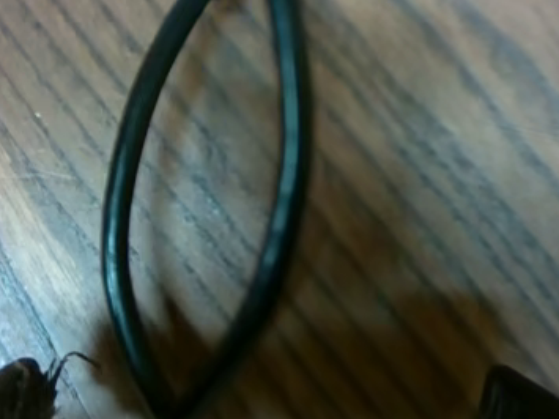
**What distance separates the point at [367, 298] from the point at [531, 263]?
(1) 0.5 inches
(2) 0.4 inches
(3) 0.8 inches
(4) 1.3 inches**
(4) 1.3 inches

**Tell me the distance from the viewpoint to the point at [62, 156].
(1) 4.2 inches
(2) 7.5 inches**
(1) 4.2 inches

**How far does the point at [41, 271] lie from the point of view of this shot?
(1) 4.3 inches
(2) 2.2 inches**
(1) 4.3 inches

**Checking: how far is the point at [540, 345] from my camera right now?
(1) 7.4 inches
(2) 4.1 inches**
(2) 4.1 inches

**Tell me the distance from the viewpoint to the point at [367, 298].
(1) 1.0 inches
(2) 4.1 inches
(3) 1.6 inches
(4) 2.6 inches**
(2) 4.1 inches

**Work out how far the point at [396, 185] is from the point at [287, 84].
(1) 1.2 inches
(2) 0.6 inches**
(1) 1.2 inches

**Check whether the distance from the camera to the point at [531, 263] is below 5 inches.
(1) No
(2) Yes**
(2) Yes

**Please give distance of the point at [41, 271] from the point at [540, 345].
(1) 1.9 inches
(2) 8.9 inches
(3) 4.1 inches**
(3) 4.1 inches

